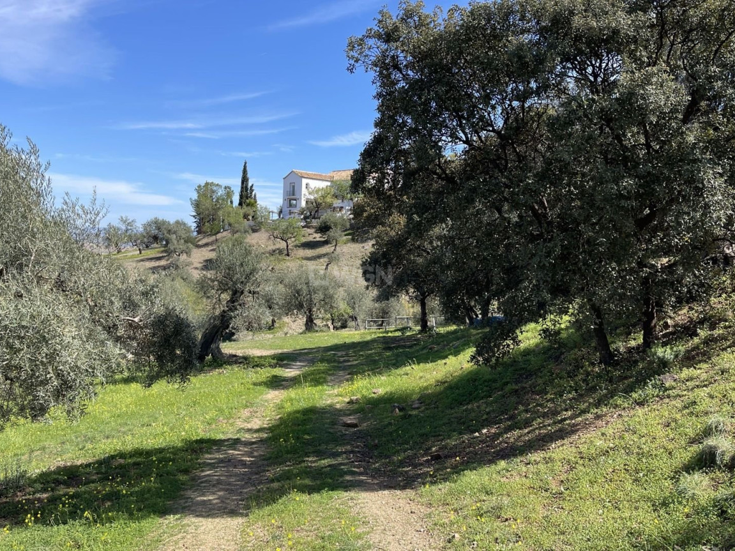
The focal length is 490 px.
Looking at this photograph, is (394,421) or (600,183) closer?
(600,183)

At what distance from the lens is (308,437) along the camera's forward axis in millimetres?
15076

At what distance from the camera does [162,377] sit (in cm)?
1514

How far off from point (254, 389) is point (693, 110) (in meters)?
19.4

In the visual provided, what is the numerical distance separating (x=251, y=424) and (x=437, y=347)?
13.3 m

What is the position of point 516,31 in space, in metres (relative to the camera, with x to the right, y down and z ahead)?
(3.59, -5.90, 11.94)

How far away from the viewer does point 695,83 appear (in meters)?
10.5

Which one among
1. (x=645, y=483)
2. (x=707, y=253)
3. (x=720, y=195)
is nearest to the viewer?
(x=645, y=483)

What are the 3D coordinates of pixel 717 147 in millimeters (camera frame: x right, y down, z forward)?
(7384, -2697, 10566)

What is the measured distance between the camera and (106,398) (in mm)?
21883

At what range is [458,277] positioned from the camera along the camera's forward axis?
14227 mm

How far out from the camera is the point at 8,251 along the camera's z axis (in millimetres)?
9338

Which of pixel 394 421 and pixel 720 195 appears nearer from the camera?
pixel 720 195

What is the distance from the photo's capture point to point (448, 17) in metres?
13.1

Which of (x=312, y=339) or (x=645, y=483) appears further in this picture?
(x=312, y=339)

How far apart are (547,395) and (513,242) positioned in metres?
4.68

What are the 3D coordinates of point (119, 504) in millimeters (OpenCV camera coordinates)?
(-5284, 4887, 10273)

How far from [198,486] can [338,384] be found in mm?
12463

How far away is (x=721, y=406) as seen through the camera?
8899mm

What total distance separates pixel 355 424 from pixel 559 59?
12172 millimetres

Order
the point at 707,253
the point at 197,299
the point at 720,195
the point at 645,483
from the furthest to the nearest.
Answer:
the point at 197,299, the point at 707,253, the point at 720,195, the point at 645,483

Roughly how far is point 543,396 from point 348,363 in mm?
17522

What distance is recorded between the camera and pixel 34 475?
1245cm
